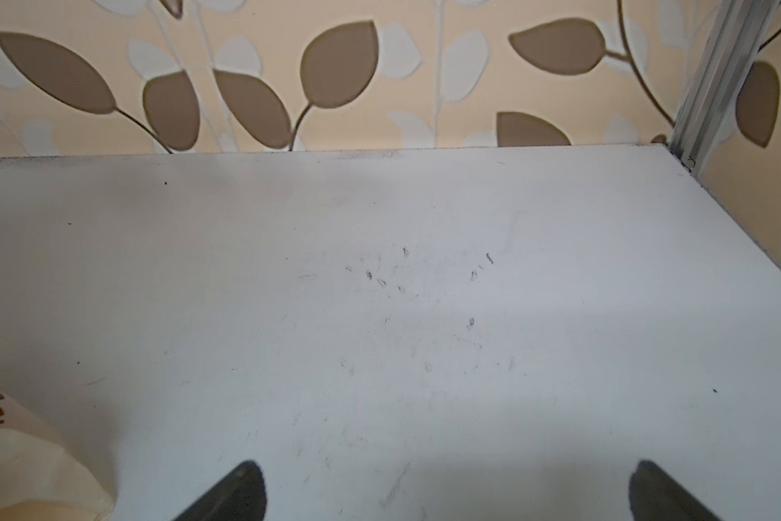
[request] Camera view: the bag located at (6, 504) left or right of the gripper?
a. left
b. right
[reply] a
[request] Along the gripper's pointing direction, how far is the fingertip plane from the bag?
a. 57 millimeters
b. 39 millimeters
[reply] b
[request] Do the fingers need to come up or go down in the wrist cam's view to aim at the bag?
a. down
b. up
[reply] a
